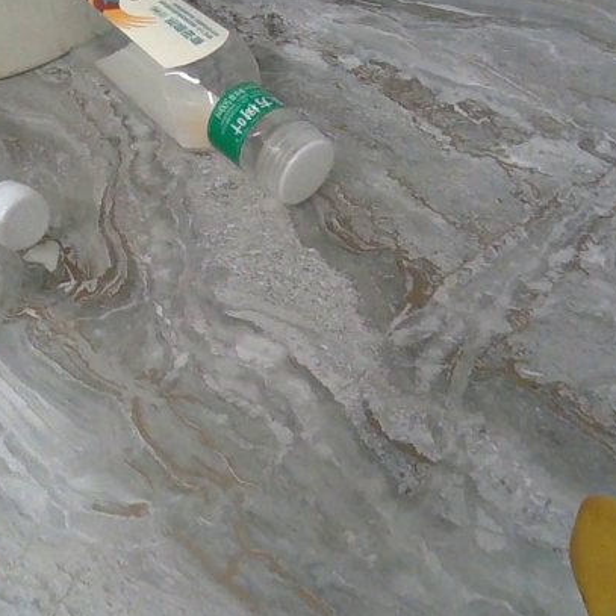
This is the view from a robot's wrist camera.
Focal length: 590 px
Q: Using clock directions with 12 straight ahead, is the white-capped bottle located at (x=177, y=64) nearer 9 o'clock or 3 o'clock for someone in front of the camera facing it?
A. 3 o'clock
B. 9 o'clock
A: A
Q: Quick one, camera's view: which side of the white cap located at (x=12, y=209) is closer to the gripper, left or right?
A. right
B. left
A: A
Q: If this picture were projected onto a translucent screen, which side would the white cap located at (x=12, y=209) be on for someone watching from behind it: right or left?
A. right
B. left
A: A
